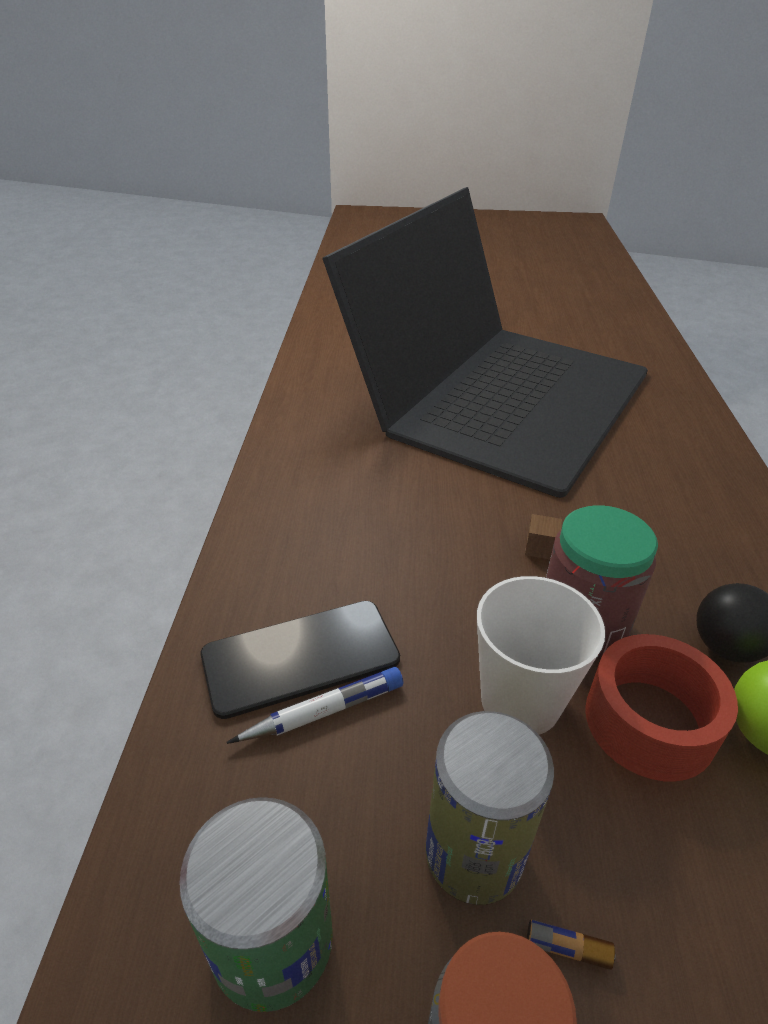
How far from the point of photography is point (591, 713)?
525 millimetres

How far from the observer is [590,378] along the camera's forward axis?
946 millimetres

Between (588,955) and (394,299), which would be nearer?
(588,955)

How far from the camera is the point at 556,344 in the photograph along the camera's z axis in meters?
1.03

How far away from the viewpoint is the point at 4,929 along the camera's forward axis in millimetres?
1038

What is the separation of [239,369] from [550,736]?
213.4 cm

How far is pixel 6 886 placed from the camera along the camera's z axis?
3.561 feet

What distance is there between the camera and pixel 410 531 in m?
0.71

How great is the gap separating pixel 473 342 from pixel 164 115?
3.69m

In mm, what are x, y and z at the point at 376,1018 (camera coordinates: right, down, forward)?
(-4, 290, 384)

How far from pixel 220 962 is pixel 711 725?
354mm

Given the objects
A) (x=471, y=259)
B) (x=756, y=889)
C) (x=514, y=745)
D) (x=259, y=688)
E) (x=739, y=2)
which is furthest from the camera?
(x=739, y=2)

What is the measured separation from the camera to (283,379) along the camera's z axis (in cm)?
95.6

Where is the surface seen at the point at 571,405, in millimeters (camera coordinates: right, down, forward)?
(248, -141, 889)

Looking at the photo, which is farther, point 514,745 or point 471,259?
point 471,259

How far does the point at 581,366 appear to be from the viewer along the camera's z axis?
97.4 cm

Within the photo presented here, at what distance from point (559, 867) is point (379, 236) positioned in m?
0.69
